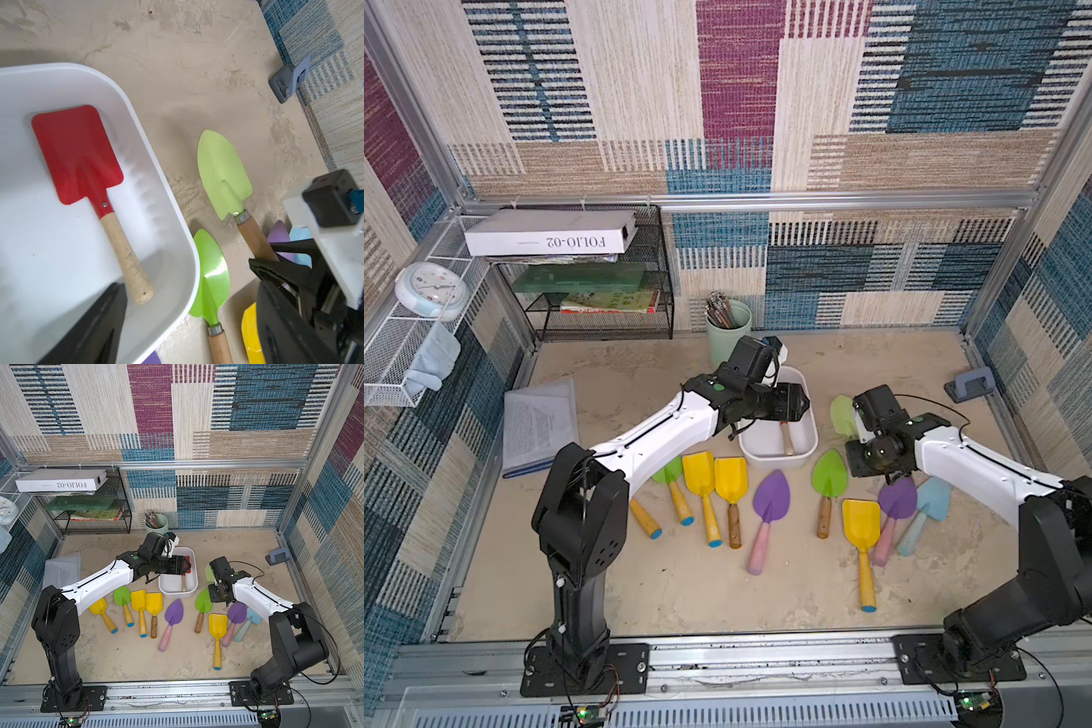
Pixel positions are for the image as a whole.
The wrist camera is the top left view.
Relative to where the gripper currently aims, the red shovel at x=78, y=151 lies 12.2 cm to the left and 1.2 cm up.
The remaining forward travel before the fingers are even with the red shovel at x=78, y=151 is 14.4 cm.
